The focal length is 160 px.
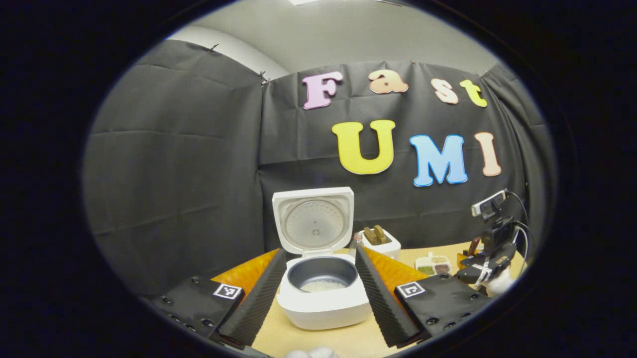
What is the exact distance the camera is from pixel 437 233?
0.708m

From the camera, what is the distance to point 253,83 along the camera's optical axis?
101.6 centimetres

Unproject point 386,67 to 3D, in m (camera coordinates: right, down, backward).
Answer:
(0.491, -0.931, -0.786)

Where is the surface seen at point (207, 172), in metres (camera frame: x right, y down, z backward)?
(-0.595, -0.052, -0.693)

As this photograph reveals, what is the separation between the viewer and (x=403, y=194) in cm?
79.6

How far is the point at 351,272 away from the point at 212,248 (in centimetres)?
70.9

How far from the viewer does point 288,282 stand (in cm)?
36.9

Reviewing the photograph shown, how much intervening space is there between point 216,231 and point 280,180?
55.1cm

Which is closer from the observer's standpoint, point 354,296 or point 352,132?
point 354,296

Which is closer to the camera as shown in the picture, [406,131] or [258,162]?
[406,131]

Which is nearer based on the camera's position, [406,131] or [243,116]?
[406,131]

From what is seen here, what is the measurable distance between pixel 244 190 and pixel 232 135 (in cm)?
40.3

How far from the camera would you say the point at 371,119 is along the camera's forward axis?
0.842 metres

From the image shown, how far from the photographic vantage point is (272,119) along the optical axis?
107.2 centimetres

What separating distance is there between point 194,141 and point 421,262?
4.193 ft

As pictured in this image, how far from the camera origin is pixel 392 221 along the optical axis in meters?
0.818

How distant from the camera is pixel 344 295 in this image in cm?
27.1

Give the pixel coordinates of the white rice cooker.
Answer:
(322, 303)
